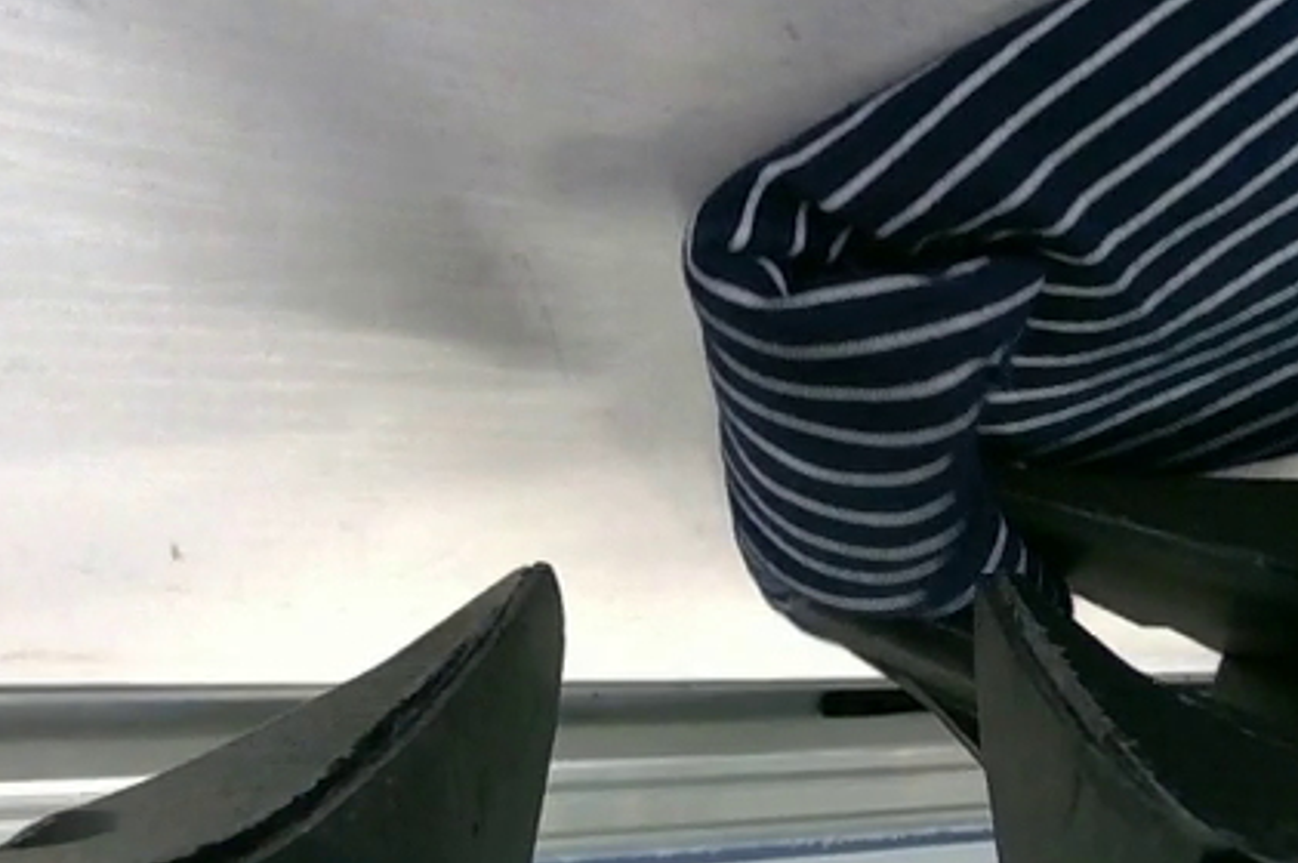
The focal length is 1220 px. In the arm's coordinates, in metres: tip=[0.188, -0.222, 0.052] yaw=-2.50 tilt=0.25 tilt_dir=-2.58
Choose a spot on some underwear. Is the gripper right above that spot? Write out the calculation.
Underwear: at (852, 392)
Going straight down, the gripper lands at: (738, 451)
Error right in the image ≈ 0.015 m
Error up in the image ≈ 0.016 m
Image right, in the arm's axes = (cos(yaw), sin(yaw)) = (cos(-2.50), sin(-2.50)) = (-0.801, -0.598)
Image up, in the arm's axes = (-sin(yaw), cos(yaw)) = (0.598, -0.801)
Move = error right × image right + error up × image up = 0.015 × (-0.801, -0.598) + 0.016 × (0.598, -0.801) = (-0.002, -0.022) m
Target = tip + move = (0.188, -0.222) + (-0.002, -0.022) = (0.186, -0.244) m
Distance to move = √((-0.002)² + (-0.022)²) = 0.022 m
Lined up (within 0.02 m)? 0.022 ≥ 0.02, so no
